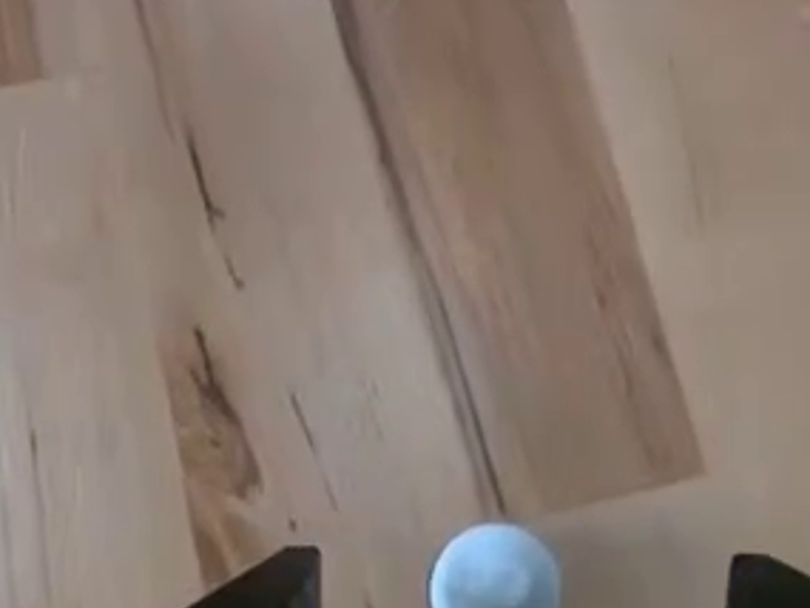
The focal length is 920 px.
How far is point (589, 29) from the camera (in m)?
0.175
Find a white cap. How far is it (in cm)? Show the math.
Position in the image: (493, 586)
Edge pixels: (430, 590), (558, 590)
Apparent span = 558 - 430 = 128 px
True span ≈ 1.8 cm
Depth = focal length × true span / apparent span = 920 × 1.8 / 128 = 12.9 cm
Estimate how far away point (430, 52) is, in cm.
17.4
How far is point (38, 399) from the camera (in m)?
0.160
